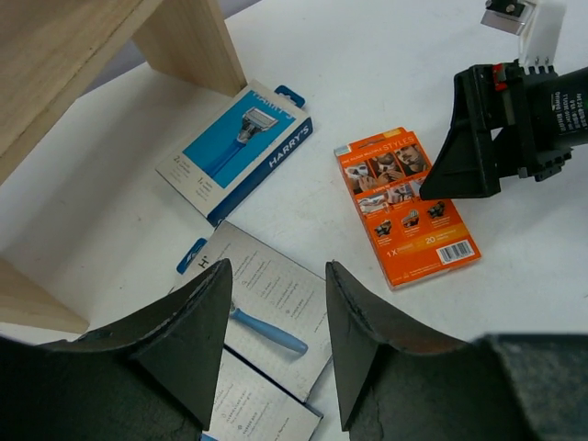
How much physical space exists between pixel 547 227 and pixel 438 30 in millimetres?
329

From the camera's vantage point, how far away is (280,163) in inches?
19.17

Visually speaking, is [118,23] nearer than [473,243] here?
Yes

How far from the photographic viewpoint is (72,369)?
0.04 meters

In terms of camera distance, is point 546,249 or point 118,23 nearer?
point 118,23

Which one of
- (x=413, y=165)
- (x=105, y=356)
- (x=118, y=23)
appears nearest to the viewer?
(x=105, y=356)

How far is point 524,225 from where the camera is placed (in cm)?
40.2

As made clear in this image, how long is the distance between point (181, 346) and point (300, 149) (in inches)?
16.93

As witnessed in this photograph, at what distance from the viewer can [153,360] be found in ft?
0.22

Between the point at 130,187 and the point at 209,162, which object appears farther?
the point at 130,187

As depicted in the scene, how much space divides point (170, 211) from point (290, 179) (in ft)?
0.55

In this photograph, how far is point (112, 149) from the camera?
0.55m

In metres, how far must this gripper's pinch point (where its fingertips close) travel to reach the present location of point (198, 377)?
0.06

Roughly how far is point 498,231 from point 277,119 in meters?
0.30

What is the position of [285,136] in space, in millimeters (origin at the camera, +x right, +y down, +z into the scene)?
(-9, -113, 463)

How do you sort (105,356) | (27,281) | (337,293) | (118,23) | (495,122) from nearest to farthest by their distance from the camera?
(105,356), (337,293), (495,122), (118,23), (27,281)

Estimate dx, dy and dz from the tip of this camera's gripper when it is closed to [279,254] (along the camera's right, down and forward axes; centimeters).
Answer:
(-0.9, 1.6, 25.1)

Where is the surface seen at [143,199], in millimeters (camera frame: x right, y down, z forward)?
(-207, -35, 502)

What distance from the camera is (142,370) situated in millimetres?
62

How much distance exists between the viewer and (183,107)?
55.7 centimetres

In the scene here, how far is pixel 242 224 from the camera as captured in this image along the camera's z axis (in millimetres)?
462

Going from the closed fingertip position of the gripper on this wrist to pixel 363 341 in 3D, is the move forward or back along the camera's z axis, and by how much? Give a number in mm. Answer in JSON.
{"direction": "back", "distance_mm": 74}

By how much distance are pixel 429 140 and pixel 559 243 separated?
188 mm

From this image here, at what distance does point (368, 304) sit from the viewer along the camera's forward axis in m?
0.10

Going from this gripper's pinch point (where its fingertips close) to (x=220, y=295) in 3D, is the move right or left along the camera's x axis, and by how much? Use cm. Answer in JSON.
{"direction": "left", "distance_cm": 2.0}

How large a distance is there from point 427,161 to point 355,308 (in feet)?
1.23

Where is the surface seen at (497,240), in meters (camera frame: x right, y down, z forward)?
(0.229, 0.017, 0.400)
